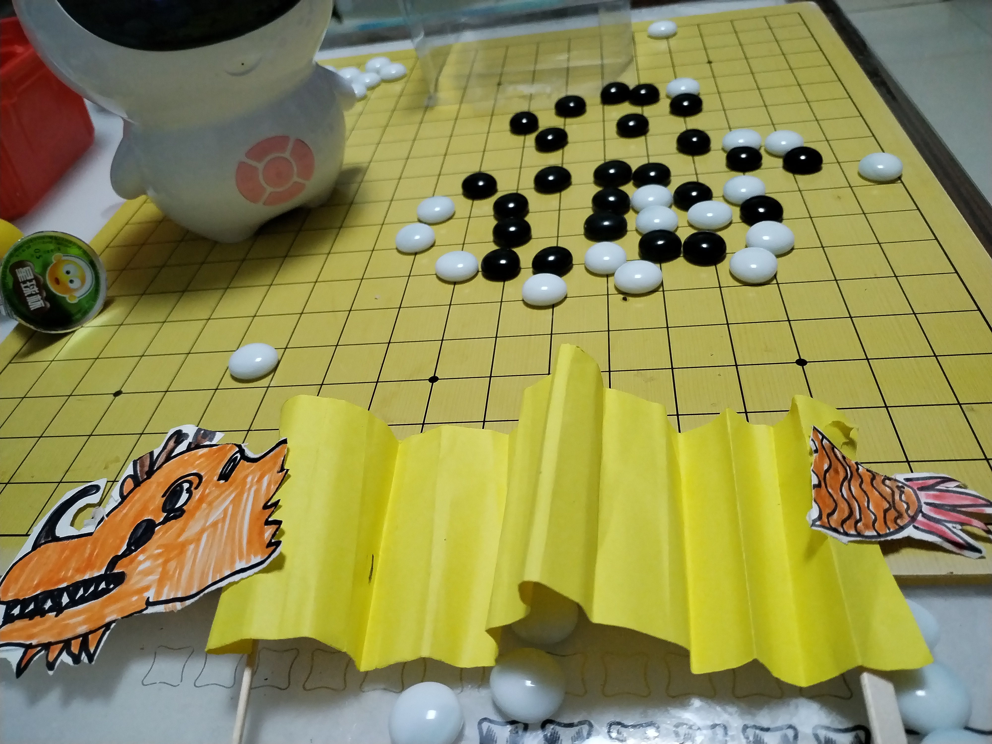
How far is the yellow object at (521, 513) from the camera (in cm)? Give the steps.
Edge pixels: (211, 626), (930, 658)
Actual span ≈ 20.9 cm
Span in the image = √((930 − 211)² + (658 − 626)²) = 720 px
Focal length ≈ 740 px
Distance from the camera = focal length × actual span / span in the image = 740 × 20.9 / 720 = 21.5 cm
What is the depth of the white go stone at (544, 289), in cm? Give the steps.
Edge pixels: (521, 290), (566, 290)
Actual span ≈ 2.0 cm
Span in the image = 566 − 521 = 45 px
Distance from the camera = focal length × actual span / span in the image = 740 × 2.0 / 45 = 32.9 cm
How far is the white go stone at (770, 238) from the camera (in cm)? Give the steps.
Edge pixels: (745, 238), (794, 238)
Actual span ≈ 2.1 cm
Span in the image = 794 − 745 = 49 px
Distance from the camera = focal length × actual span / span in the image = 740 × 2.1 / 49 = 31.7 cm
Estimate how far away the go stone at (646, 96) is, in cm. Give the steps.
Edge pixels: (629, 94), (659, 94)
Actual span ≈ 1.9 cm
Span in the image = 659 − 629 = 30 px
Distance from the camera = focal length × actual span / span in the image = 740 × 1.9 / 30 = 46.9 cm
